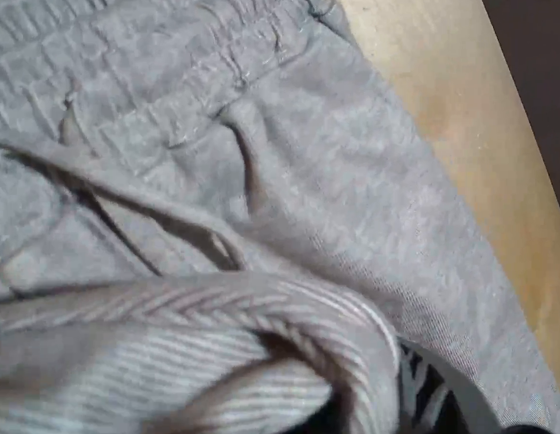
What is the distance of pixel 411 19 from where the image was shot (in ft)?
0.972

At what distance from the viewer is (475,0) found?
1.253ft

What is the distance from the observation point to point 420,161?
9.73 inches

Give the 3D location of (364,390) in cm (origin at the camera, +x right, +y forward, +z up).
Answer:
(1.6, 9.0, -3.5)

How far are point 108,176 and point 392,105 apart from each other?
0.529 ft

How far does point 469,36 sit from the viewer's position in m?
0.358

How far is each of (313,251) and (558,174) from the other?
0.940 meters

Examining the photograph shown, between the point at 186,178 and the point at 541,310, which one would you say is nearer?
the point at 186,178

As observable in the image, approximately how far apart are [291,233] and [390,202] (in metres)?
0.067

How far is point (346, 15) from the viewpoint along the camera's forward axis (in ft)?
0.819

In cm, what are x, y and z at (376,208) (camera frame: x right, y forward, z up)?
(4.3, 21.4, 0.4)

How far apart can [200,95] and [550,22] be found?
855 mm

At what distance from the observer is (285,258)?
0.176 meters

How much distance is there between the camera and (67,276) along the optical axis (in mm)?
121

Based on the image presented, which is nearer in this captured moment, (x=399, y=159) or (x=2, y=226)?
(x=2, y=226)

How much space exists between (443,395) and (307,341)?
3.1 centimetres

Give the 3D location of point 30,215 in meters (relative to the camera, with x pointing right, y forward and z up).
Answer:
(-0.062, 0.120, 0.000)

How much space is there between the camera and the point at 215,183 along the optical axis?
164 mm

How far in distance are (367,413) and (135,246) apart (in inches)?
3.06

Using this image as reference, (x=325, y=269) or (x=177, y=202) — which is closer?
(x=177, y=202)

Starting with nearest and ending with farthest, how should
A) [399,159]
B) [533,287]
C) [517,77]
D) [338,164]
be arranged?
1. [338,164]
2. [399,159]
3. [533,287]
4. [517,77]

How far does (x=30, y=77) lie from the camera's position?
133mm

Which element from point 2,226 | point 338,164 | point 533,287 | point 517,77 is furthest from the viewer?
point 517,77
